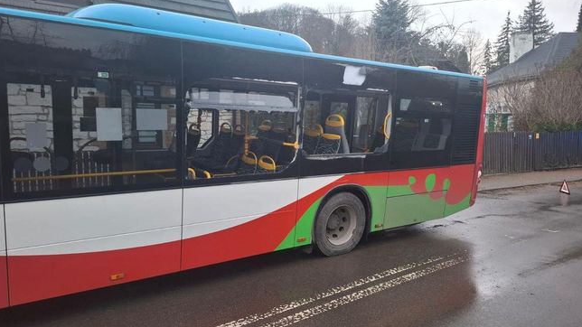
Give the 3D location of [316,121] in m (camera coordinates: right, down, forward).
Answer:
(0.33, -0.54, 5.61)

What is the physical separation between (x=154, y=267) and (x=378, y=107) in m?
3.69

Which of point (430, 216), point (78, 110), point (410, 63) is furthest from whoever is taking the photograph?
point (410, 63)

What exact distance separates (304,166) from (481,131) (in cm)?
393

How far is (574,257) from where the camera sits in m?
6.19

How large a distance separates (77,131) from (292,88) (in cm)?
243

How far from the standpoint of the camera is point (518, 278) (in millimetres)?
5234

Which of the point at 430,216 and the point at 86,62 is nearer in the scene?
the point at 86,62

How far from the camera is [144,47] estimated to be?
4.03m

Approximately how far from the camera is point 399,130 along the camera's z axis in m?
6.31

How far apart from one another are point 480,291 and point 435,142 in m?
2.68

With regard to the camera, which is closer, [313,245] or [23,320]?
[23,320]

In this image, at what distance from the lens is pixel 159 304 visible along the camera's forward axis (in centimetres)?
429

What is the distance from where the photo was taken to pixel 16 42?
338 centimetres

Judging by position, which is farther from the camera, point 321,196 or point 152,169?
point 321,196

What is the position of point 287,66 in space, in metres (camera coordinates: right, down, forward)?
(-0.04, -1.14, 5.07)

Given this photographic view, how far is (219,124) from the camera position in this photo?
525 centimetres

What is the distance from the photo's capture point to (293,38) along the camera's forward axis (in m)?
5.35

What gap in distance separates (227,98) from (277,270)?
7.25 feet

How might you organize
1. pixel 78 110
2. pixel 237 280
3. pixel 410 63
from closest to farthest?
1. pixel 78 110
2. pixel 237 280
3. pixel 410 63

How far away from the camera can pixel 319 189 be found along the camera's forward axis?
554 centimetres

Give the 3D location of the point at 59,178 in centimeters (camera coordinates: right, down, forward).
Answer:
(-196, 13, 366)

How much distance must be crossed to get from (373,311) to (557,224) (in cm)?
609
